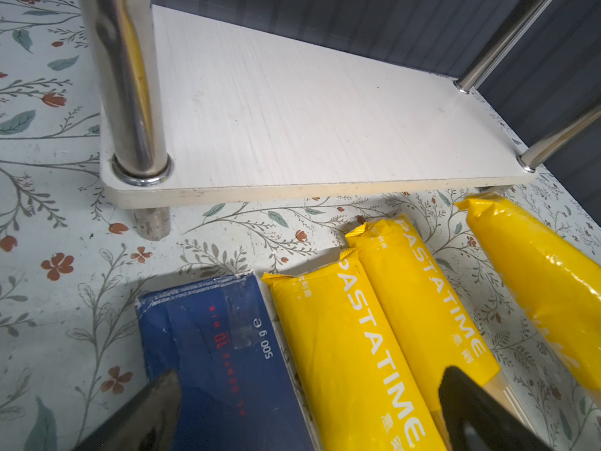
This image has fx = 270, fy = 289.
- the spot at (92, 22) camera depth: 9.7 cm.
- farther-by the spot at (316, 372) vs the spot at (524, 435): 11.4 cm.
- the spot at (443, 10)/the spot at (130, 441) closer to camera: The spot at (130, 441).
- z offset the spot at (485, 56) from the spot at (356, 128): 13.4 cm.
